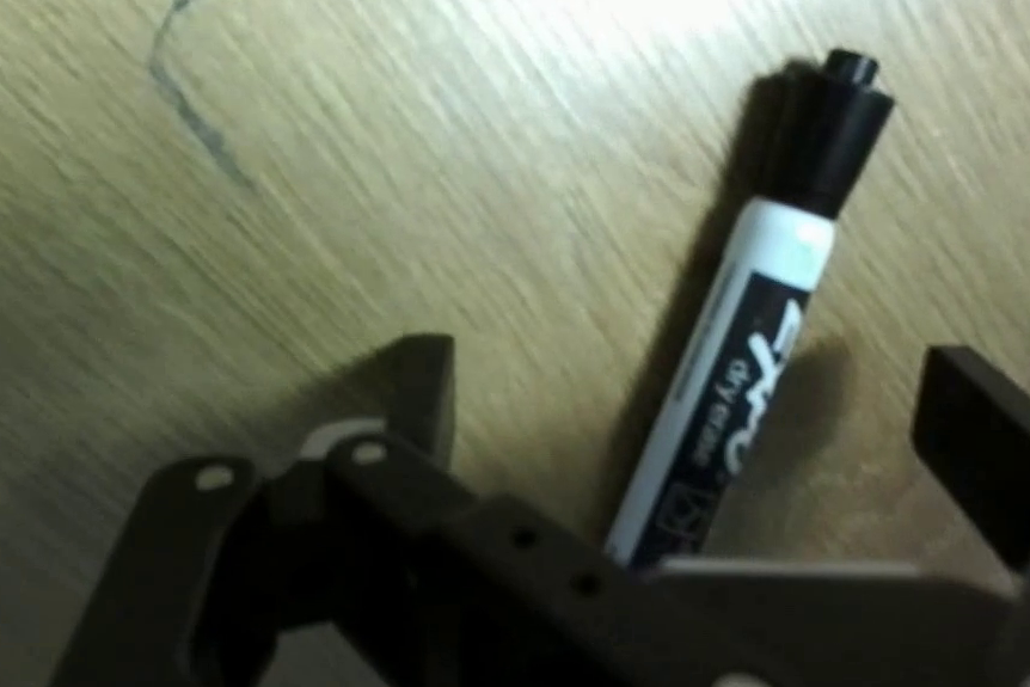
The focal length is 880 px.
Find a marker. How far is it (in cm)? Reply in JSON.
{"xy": [750, 319], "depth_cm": 16.5}
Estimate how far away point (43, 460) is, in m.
0.162
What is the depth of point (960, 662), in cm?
8.3
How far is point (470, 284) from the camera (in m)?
0.169
